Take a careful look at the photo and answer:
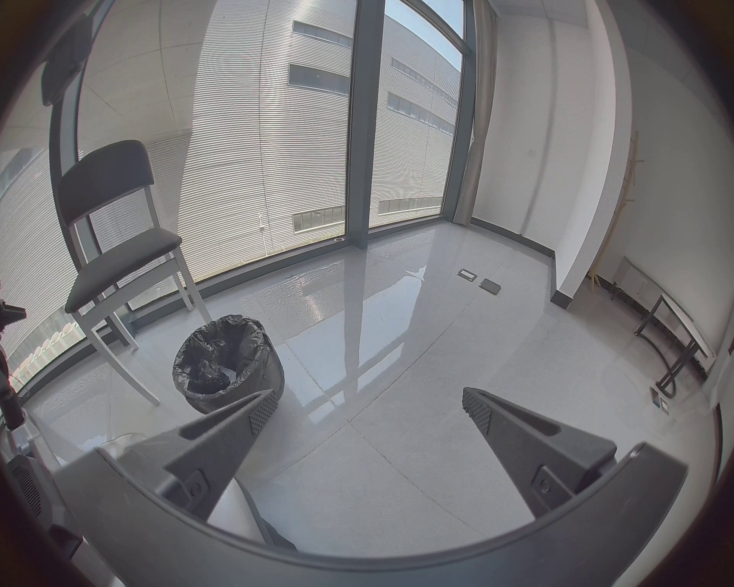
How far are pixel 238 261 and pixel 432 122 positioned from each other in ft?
6.573

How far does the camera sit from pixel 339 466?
0.383m

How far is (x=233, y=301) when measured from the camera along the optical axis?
2.817ft

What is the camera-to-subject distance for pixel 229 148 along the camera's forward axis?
0.688 metres

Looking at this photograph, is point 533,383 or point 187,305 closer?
point 533,383

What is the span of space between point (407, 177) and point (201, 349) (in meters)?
1.862

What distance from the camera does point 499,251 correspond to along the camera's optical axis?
163.0 centimetres

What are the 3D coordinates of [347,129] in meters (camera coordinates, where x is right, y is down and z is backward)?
(-0.116, -1.035, -1.031)

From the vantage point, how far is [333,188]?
120.1cm

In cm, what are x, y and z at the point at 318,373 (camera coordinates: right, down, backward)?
(-15.6, 26.6, -61.6)

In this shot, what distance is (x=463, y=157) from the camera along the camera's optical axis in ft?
5.959

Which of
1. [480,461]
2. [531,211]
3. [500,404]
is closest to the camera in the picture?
[500,404]

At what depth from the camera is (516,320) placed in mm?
868

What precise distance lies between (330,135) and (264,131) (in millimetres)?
406

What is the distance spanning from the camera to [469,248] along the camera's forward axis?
1603mm

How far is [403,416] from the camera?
0.502 meters

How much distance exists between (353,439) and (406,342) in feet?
1.327

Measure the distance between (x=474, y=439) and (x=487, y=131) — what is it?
264.6 centimetres

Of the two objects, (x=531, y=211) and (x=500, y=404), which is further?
(x=531, y=211)

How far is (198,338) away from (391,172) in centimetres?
164.1

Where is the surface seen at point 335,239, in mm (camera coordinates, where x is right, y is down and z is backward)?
(-211, -376, -1350)

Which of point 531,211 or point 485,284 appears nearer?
point 485,284

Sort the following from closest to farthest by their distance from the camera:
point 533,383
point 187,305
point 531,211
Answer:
point 533,383 < point 187,305 < point 531,211
